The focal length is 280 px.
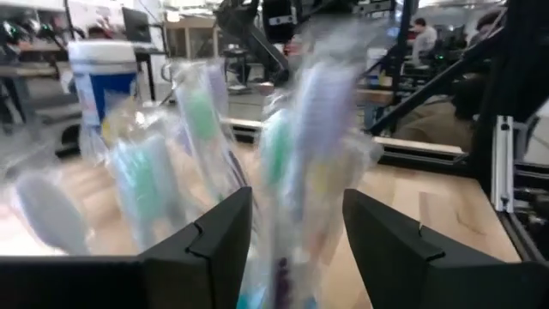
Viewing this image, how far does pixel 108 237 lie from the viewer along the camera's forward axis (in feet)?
1.050

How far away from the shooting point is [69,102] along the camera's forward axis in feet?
10.673

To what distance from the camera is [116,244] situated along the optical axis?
0.309m

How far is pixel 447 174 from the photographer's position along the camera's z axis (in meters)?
0.496

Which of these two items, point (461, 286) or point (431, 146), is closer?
point (461, 286)

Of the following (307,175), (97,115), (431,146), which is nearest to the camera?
(307,175)

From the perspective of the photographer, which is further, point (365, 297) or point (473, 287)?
point (365, 297)

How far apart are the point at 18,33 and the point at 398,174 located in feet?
13.712

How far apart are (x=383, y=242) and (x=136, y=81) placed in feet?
1.884

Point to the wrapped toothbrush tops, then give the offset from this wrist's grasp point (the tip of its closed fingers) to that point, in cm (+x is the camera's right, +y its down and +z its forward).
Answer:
[295, 197], offset (-0.2, -0.1, 1.1)

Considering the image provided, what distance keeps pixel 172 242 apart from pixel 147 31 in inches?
177.09

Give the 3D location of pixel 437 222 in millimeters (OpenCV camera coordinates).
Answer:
(209, 86, 358)

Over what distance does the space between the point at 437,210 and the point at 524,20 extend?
0.292 m

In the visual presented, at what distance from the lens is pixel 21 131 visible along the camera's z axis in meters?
2.878

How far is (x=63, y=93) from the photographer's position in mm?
3176

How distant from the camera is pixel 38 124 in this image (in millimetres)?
2925

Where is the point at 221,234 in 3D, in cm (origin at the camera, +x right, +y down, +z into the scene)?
(-1.3, 1.9, 6.8)

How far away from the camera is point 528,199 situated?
0.459 meters
